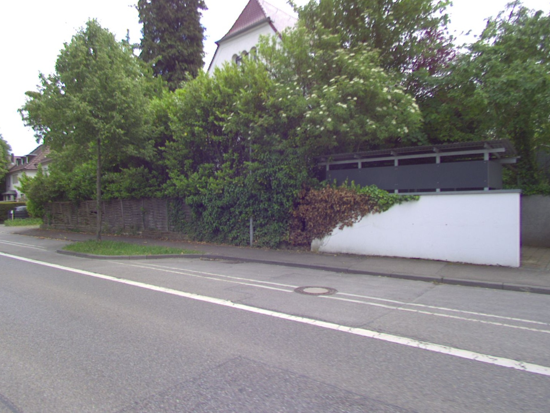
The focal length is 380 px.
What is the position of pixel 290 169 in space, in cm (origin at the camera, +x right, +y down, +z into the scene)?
(44, -104, 1117)

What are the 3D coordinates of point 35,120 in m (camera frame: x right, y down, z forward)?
(-13.89, -4.85, 20.90)

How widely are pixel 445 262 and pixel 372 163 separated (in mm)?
3929

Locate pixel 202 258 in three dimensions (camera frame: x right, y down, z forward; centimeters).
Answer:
(-221, 154, 1135)

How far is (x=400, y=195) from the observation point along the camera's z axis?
9.92m

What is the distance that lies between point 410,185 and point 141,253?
26.4 ft

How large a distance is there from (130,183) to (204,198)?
5.23 metres

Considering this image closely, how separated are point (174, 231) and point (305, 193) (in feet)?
22.3

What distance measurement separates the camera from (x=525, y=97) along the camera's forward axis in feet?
32.5

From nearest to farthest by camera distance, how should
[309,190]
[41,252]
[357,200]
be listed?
1. [357,200]
2. [309,190]
3. [41,252]

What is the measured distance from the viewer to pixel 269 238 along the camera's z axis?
12291mm

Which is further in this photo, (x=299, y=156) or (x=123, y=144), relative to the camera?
(x=123, y=144)

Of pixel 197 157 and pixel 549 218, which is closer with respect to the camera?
pixel 549 218

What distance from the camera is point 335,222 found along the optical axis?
36.1ft

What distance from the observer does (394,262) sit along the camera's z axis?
9506 millimetres

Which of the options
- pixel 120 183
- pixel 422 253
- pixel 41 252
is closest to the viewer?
pixel 422 253

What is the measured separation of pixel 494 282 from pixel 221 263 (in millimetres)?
6364

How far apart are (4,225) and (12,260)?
1072 inches

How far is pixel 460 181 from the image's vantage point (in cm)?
942

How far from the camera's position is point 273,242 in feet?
40.1

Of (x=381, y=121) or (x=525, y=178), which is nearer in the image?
(x=381, y=121)

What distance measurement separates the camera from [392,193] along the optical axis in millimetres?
10026

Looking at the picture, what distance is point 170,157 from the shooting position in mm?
15648
